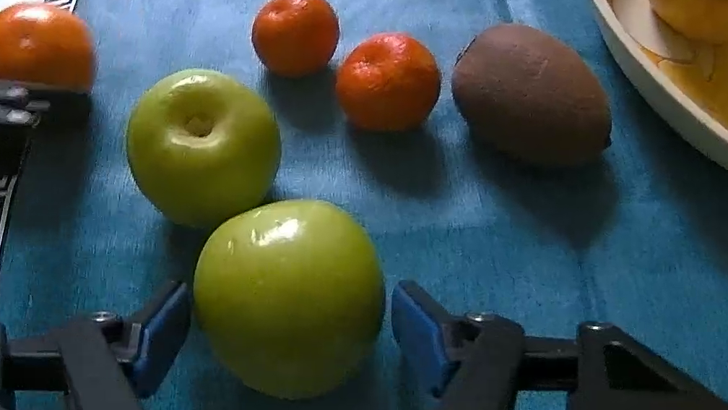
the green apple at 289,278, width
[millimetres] 46 millimetres
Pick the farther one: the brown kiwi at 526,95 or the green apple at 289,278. the brown kiwi
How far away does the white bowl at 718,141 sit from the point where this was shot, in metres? 0.151 metres
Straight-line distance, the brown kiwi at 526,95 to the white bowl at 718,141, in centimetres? 8.1 centimetres
